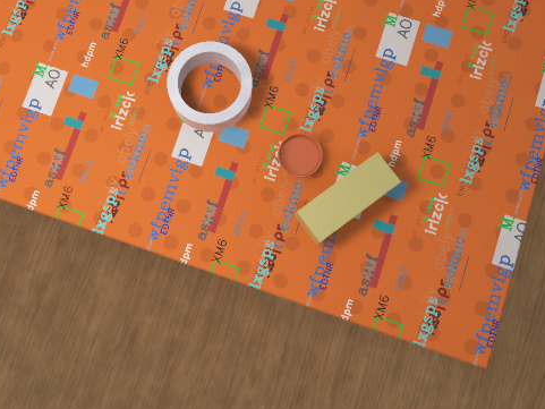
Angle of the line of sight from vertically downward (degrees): 6
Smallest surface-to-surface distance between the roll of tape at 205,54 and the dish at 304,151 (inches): 2.3
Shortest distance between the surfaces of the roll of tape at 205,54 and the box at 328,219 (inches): 5.2
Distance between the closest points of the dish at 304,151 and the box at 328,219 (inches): 1.0
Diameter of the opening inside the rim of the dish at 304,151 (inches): 2.0
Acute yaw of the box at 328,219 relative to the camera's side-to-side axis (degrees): 37
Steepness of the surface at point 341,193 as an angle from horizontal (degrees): 0
